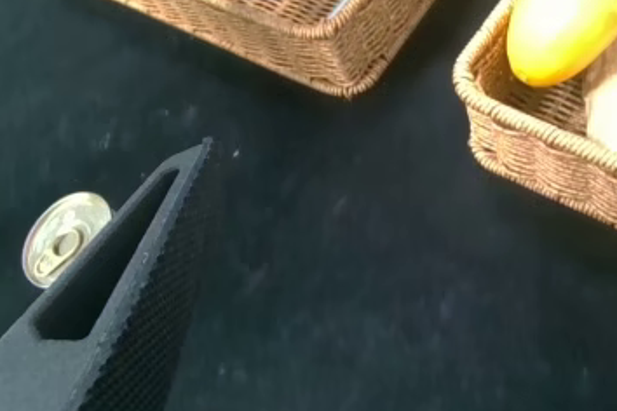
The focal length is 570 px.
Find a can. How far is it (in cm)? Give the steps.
Position in the image: (65, 235)
Opposite edges: (23, 272), (97, 194)
Span in pixels = √((97 - 23)² + (272 - 194)²) = 108 px
Physical span ≈ 6.6 cm
Distance = focal length · physical span / span in pixels = 570 · 6.6 / 108 = 34.8 cm
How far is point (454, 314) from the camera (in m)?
0.309
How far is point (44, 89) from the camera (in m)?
0.492
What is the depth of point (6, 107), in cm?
49.3
